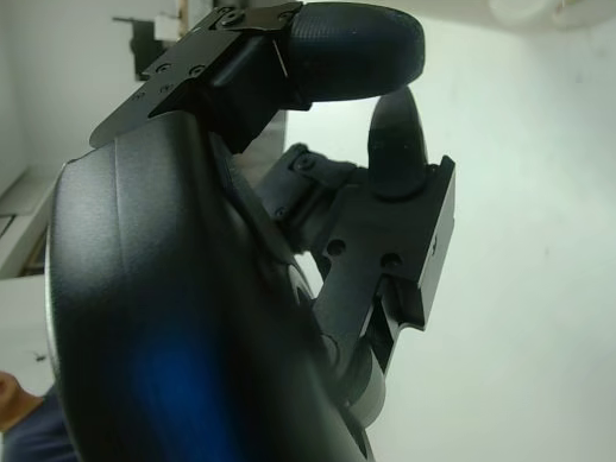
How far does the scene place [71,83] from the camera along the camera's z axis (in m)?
3.349

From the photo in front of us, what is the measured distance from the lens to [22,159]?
3456mm

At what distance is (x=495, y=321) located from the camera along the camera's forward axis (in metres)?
0.281

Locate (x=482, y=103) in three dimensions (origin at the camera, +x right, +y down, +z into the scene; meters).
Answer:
(0.133, -0.097, 0.260)

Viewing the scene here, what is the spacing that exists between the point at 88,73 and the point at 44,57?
424mm

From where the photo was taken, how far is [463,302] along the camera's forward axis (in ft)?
1.029

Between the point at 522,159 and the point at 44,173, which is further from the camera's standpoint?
the point at 44,173

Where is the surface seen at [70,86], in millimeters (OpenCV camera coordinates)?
(-2275, -1393, 3356)

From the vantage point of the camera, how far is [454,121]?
0.951 ft

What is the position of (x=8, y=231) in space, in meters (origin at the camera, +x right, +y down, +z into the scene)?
(-2.360, -0.003, 2.844)

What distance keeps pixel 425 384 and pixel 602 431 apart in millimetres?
191

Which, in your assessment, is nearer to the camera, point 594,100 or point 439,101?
point 594,100

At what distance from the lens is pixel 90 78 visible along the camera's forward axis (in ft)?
10.975

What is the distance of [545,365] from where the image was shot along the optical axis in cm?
24.4

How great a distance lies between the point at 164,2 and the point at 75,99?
126.1 cm

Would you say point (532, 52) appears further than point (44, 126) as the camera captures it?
No

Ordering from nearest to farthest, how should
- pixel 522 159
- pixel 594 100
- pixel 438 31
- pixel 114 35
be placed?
pixel 594 100 → pixel 522 159 → pixel 438 31 → pixel 114 35

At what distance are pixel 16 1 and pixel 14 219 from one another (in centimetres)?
207.9

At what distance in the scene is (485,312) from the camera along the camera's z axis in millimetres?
290

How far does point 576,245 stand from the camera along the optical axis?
0.210m

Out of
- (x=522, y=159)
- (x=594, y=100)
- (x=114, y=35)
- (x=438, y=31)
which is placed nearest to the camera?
(x=594, y=100)

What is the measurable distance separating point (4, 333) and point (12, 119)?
225.3cm

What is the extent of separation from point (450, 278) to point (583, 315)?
0.390ft
